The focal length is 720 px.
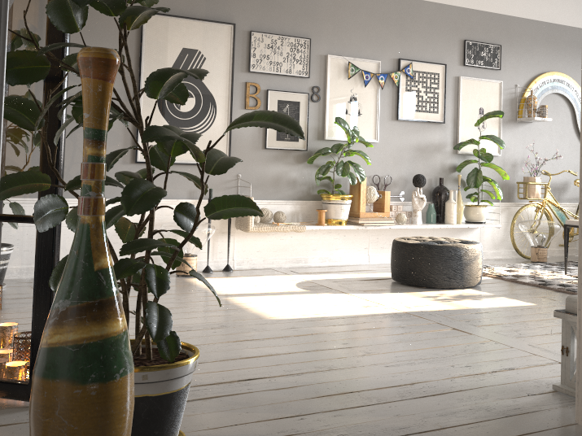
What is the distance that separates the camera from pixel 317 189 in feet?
21.8

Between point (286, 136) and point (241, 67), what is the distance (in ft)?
2.40

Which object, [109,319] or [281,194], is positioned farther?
[281,194]

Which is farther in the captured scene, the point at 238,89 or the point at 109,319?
the point at 238,89

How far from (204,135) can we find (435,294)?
7.65ft

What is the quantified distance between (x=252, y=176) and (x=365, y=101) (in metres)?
1.35

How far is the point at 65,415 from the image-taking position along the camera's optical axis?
1.53 meters

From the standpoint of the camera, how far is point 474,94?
733cm

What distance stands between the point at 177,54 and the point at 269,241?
1.81 meters

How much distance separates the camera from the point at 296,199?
21.5 feet

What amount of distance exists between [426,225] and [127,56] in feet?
16.4

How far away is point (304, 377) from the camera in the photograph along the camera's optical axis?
313 centimetres

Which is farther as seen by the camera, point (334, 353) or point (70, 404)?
point (334, 353)

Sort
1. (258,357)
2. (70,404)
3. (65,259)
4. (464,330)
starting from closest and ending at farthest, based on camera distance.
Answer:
1. (70,404)
2. (65,259)
3. (258,357)
4. (464,330)

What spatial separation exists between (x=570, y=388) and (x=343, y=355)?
1.04 metres

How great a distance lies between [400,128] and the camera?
22.9 ft

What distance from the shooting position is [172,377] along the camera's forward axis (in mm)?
2180

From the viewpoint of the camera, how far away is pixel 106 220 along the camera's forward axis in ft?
7.58

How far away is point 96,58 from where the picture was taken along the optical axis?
1546 millimetres

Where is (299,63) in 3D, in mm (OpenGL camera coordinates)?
(71, 1402, -6430)

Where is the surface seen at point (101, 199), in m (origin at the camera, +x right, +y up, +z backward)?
(-0.41, 0.04, -1.59)

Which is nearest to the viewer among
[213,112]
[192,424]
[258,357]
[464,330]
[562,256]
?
[192,424]

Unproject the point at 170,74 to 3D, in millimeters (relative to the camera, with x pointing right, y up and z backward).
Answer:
(-363, 433, -2163)
